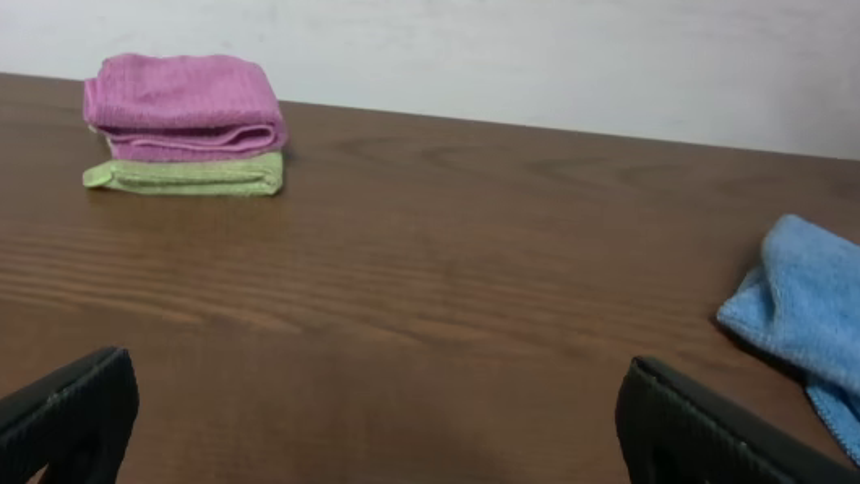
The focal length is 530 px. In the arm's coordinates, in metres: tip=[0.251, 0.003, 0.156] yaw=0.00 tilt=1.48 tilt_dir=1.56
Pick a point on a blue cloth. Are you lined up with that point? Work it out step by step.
Blue cloth: at (808, 306)
Where the gripper would land, going straight down: below the picture
Offset right in the picture ≈ 0.300 m
Offset up in the picture ≈ 0.190 m
Picture right, in the arm's axes = (cos(yaw), sin(yaw)) = (cos(0.00), sin(0.00)) = (1.000, 0.000)
Picture up, in the arm's axes = (-sin(yaw), cos(yaw)) = (0.000, 1.000)
Move = offset right · picture right + offset up · picture up = 0.300 · (1.000, 0.000) + 0.190 · (0.000, 1.000) = (0.300, 0.190) m
New position = tip + move = (0.251, 0.003) + (0.300, 0.190) = (0.551, 0.193) m
Distance to move = √(0.300² + 0.190²) = 0.355 m
Lined up (within 0.02 m)? 0.355 ≥ 0.02, so no
